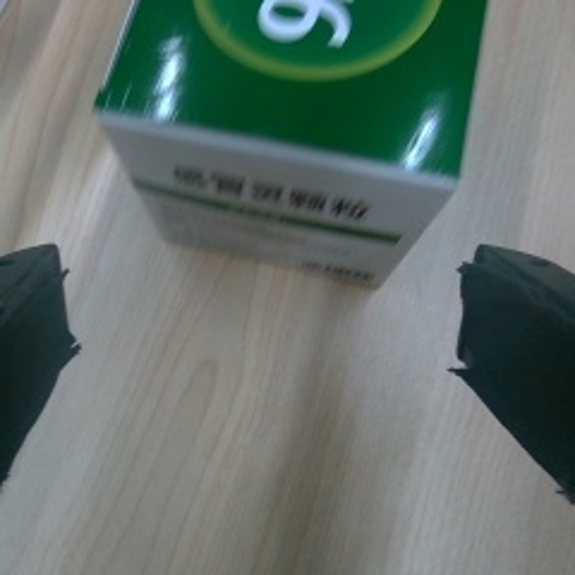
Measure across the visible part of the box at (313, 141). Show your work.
Physical size ≈ 7.4 cm
Edges: (111, 141), (463, 141)
Apparent size = 463 - 111 = 352 px
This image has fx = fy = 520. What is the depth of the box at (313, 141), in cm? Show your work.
Distance from the camera = focal length · physical size / apparent size = 520 · 7.4 / 352 = 10.9 cm
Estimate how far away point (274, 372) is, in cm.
16.6
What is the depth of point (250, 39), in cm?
11.0
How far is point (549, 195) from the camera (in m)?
0.17
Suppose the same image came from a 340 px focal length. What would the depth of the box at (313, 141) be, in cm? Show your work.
Distance from the camera = focal length · physical size / apparent size = 340 · 7.4 / 352 = 7.1 cm
